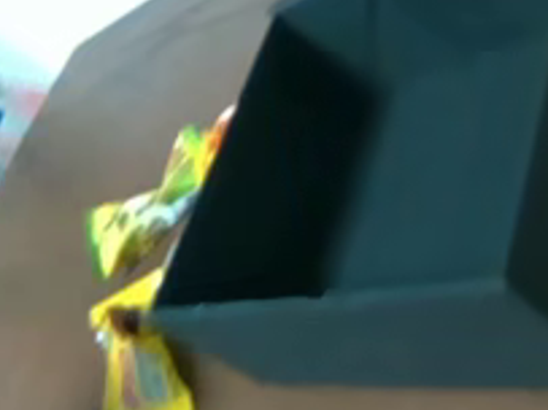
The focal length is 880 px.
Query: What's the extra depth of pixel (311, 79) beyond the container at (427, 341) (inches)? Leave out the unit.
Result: 6.4
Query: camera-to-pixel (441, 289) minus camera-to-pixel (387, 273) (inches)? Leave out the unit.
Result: -5.8
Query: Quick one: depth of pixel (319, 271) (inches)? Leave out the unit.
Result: 17.5
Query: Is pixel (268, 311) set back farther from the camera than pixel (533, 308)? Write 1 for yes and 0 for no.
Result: 1
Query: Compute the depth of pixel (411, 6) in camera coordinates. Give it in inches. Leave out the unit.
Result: 15.8
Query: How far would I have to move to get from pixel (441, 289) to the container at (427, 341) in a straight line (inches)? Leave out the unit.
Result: 1.7
